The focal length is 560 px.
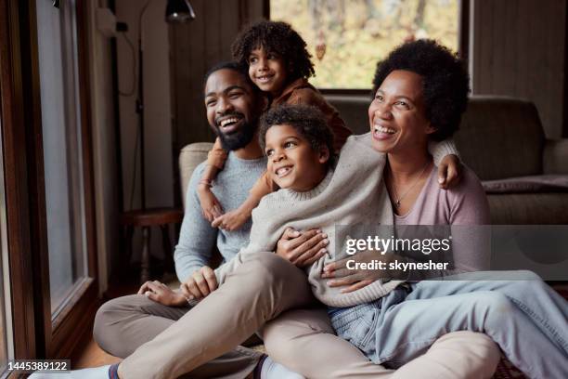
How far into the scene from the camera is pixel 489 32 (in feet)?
14.6

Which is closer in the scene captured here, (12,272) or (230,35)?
(12,272)

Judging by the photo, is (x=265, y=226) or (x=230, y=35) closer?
(x=265, y=226)

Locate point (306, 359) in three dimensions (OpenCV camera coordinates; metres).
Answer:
(0.05, 0.38, 1.26)

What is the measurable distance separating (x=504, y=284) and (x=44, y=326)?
1.30 m

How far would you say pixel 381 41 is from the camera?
172 inches

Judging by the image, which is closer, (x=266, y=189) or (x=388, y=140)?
(x=388, y=140)

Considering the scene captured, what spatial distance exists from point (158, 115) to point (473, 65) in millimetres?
2563

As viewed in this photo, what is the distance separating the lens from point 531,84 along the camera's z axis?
4551 mm

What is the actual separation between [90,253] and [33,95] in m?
1.08

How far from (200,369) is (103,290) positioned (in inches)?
54.9

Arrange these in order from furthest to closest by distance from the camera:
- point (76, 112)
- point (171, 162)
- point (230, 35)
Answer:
1. point (230, 35)
2. point (171, 162)
3. point (76, 112)

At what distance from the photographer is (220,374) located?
1.46 m

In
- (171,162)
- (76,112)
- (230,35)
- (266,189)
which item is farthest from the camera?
(230,35)

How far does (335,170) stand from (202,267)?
0.48 m

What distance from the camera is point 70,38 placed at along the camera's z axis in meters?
2.36

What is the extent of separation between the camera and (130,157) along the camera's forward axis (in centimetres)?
336

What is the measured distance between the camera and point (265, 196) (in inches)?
60.2

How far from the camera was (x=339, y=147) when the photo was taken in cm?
165

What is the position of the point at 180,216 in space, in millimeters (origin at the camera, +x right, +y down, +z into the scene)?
(-548, 145, 2963)

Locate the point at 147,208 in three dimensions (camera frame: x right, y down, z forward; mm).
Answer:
(-767, 107, 3137)

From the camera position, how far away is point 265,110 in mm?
1798

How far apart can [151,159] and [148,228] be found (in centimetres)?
66
